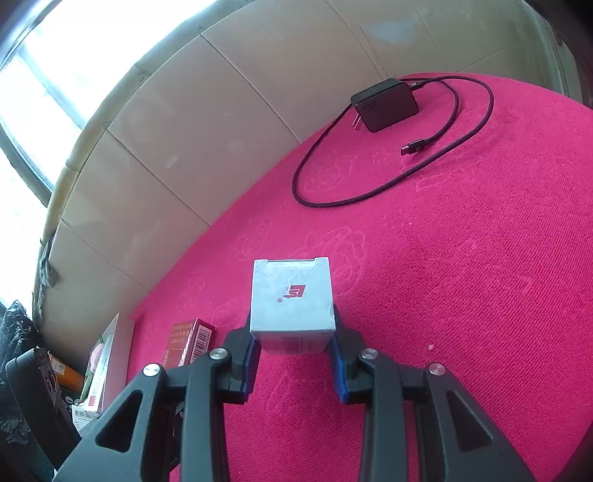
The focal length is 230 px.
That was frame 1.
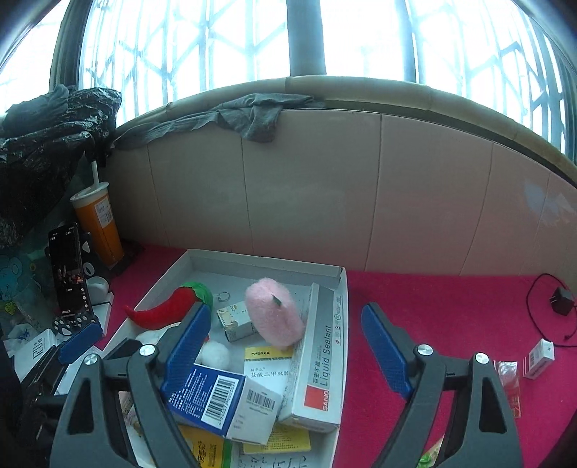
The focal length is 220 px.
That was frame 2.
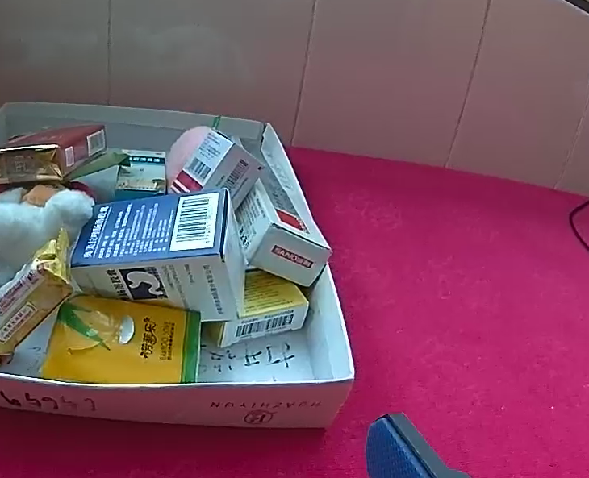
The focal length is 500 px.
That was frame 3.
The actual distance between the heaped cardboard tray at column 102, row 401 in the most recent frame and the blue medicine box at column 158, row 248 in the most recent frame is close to 77 mm.
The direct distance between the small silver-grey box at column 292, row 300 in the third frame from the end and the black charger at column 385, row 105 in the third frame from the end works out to 223 mm.
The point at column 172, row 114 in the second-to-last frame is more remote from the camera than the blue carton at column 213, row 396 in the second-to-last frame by 176 mm.
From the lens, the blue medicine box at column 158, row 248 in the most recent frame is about 231 mm away.
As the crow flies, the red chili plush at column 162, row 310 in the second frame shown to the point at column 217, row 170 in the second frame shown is 224 mm.
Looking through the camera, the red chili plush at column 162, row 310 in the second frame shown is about 237 mm away.
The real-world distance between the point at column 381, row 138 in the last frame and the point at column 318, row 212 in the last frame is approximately 177 mm.
